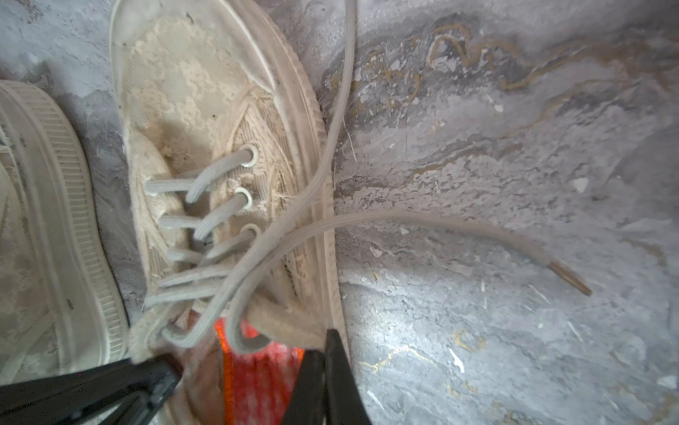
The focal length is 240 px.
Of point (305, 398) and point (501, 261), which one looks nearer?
point (305, 398)

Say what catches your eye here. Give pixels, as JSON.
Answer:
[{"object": "red-orange insole", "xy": [256, 379]}, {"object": "laces", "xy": [234, 264]}]

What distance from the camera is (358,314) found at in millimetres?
146

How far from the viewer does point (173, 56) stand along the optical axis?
11.3 centimetres

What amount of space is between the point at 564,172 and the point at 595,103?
28mm

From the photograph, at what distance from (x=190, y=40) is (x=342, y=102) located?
78 millimetres

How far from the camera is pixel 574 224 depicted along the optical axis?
10.8 centimetres

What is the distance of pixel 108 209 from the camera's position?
21.6 centimetres

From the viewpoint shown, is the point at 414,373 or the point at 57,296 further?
the point at 57,296

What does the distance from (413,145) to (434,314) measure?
3.43 inches

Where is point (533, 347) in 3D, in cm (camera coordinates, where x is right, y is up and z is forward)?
(10.3, -6.4, 11.8)

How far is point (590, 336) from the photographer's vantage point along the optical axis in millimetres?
110

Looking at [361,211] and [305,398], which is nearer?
[305,398]

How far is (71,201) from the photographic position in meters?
0.20

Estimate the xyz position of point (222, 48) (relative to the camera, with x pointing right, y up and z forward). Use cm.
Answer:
(-4.5, 6.5, 10.3)

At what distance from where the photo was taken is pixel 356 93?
0.13m

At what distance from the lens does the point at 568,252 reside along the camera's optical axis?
0.11 meters

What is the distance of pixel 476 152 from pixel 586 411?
0.13 m
